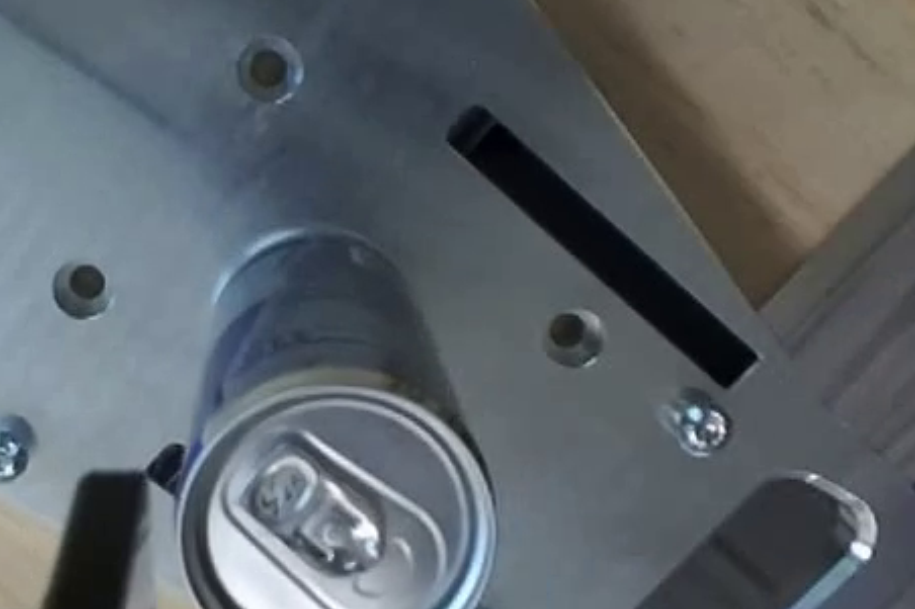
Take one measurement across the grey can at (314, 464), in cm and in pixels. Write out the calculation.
Real size ≈ 4.8 cm
Opposite edges: (178, 521), (455, 406)
Apparent size = √((455 − 178)² + (521 − 406)²) = 300 px
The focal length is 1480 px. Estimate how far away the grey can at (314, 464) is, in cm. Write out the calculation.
Depth = focal length × real size ÷ apparent size = 1480 × 4.8 ÷ 300 = 23.7 cm
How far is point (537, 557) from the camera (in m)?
0.380
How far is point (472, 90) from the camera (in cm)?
34.6
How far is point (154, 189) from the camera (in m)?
0.354
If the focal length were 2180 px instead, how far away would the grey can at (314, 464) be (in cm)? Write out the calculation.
Depth = focal length × real size ÷ apparent size = 2180 × 4.8 ÷ 300 = 34.9 cm
